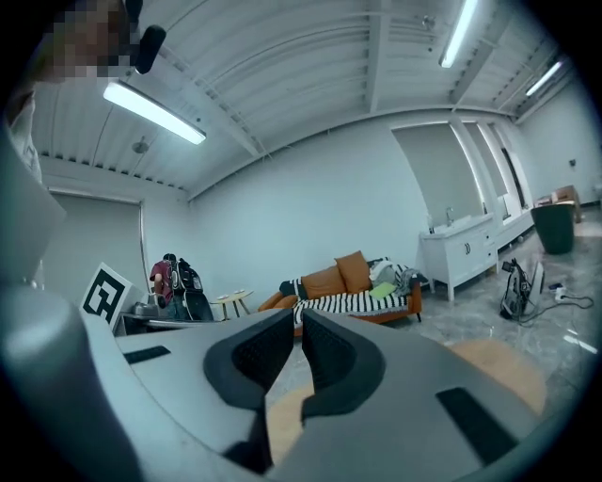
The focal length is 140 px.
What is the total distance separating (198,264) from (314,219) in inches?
101.60

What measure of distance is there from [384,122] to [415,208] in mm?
1538

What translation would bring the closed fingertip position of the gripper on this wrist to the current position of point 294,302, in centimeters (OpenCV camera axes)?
(-3.6, 77.1, 165.3)

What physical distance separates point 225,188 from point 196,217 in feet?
3.172

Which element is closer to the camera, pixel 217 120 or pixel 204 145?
pixel 217 120

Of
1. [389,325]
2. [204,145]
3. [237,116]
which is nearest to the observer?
[389,325]

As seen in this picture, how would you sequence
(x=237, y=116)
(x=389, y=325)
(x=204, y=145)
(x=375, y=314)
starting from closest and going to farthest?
(x=375, y=314) < (x=389, y=325) < (x=237, y=116) < (x=204, y=145)

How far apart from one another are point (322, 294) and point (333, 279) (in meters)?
0.234

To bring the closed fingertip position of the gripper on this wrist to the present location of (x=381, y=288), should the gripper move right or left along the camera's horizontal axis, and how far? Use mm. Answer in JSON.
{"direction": "right", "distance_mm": 872}

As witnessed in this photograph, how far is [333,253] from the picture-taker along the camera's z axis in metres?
1.956

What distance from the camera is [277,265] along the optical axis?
2178 millimetres

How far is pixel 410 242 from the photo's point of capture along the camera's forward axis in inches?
64.46

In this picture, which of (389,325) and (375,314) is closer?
(375,314)

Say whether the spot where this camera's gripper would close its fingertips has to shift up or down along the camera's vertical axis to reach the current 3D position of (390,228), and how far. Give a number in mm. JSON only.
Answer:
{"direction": "up", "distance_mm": 208}

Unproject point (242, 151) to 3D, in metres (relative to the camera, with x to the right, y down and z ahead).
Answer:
(-1.000, -1.584, 2.200)

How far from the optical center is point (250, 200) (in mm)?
2330

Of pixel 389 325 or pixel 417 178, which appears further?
pixel 417 178

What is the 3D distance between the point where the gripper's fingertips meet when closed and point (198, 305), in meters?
1.561

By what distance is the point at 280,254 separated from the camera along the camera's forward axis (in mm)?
2170

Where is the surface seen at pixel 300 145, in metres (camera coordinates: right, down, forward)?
(0.040, -1.580, 2.122)

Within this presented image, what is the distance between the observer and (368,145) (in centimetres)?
183.9

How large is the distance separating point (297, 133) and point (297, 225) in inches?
60.23

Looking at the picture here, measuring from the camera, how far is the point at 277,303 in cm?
166.0

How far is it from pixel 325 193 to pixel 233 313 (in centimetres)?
256.4

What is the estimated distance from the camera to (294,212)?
2.132 meters

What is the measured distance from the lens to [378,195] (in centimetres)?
179.7

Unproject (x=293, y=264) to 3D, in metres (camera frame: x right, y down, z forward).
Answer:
(-0.078, 0.368, 2.111)
